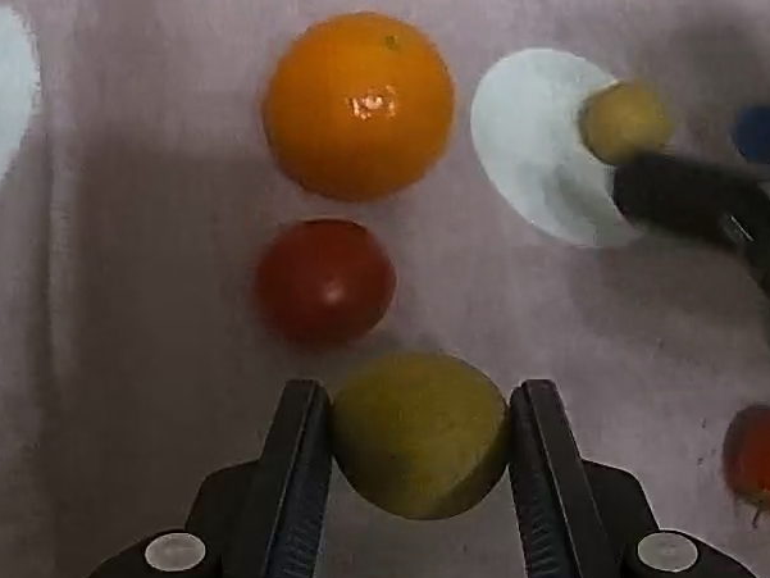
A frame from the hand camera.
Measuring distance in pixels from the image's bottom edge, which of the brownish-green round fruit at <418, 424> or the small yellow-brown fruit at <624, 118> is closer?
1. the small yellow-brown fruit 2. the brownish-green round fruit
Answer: 2
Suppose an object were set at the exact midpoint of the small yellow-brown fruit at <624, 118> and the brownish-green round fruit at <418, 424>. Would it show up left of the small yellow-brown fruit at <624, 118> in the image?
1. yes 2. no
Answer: 1
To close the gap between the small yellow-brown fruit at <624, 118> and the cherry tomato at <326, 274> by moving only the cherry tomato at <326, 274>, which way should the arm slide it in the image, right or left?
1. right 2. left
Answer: 1
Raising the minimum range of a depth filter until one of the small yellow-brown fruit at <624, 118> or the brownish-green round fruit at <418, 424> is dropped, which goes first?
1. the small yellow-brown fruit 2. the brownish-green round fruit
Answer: 2
